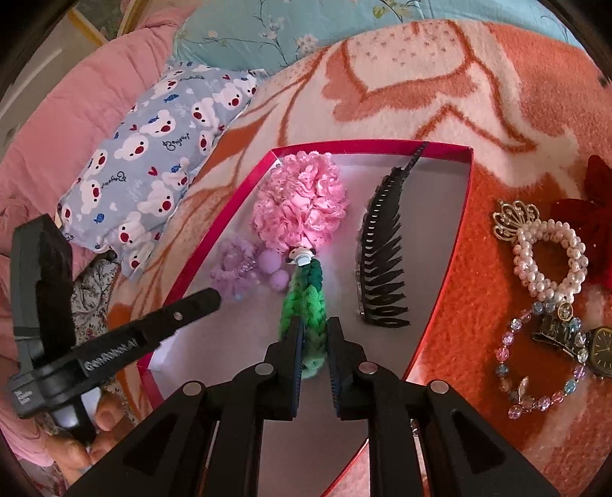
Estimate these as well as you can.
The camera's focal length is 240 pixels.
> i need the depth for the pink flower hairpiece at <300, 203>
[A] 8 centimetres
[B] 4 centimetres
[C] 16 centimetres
C
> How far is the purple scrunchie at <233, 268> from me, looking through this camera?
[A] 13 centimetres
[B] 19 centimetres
B
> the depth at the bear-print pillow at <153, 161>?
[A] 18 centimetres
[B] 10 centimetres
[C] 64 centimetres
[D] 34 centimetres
D
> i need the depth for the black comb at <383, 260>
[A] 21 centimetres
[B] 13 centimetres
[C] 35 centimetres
B
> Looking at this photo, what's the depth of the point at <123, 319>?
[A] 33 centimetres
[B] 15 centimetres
A
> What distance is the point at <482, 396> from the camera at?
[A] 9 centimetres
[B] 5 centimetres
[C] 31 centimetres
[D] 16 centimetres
A
